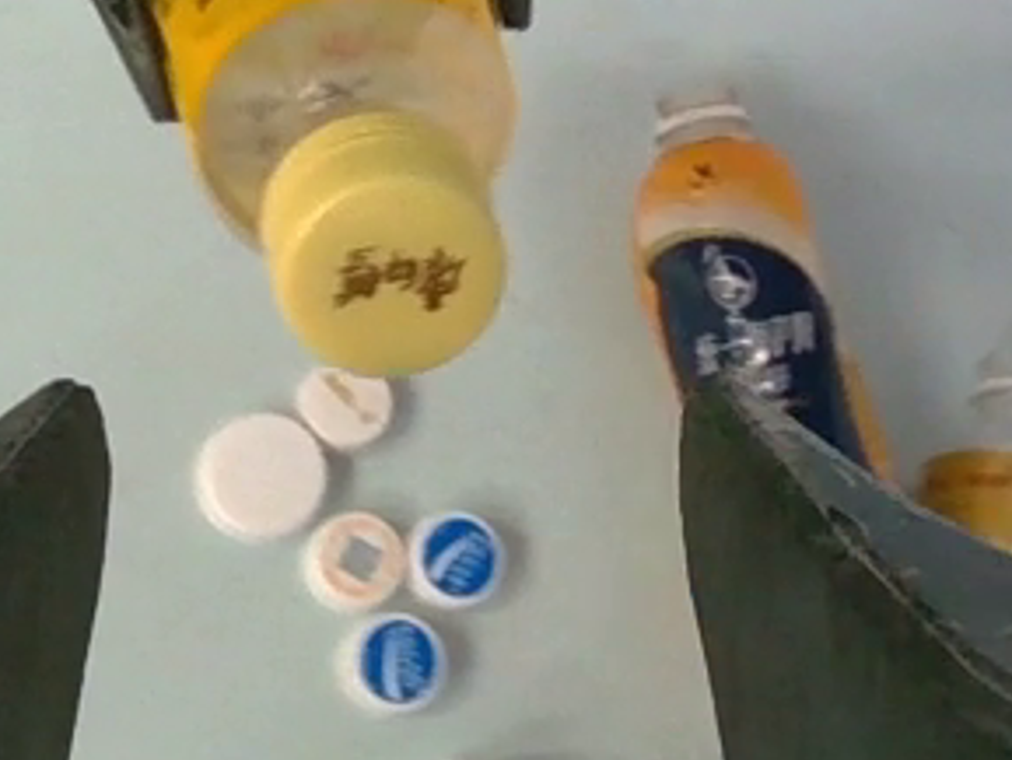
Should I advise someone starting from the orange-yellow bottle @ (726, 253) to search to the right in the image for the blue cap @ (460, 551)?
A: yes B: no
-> B
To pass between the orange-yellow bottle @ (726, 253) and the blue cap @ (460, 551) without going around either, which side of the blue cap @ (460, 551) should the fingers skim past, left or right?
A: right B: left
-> A
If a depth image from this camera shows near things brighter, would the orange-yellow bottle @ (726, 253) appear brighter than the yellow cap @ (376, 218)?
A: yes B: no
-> B
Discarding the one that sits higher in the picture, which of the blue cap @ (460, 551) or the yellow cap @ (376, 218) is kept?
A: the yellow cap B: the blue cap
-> B
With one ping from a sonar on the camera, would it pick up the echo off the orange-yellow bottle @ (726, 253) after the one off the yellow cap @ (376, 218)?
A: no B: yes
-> B
